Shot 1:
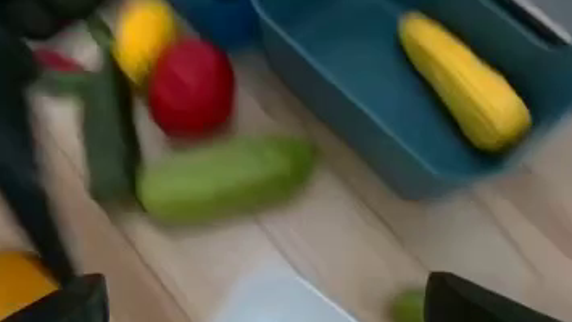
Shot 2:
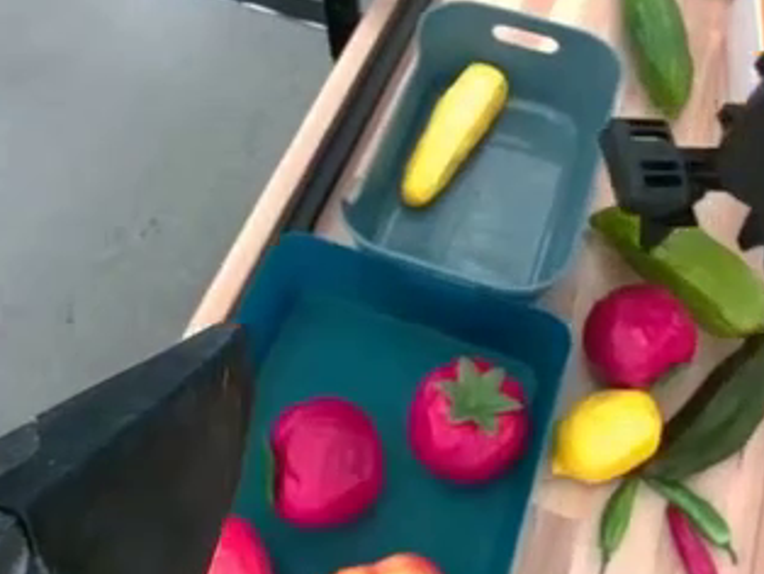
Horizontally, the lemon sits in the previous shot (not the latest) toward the left.
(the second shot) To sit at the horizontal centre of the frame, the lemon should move left.
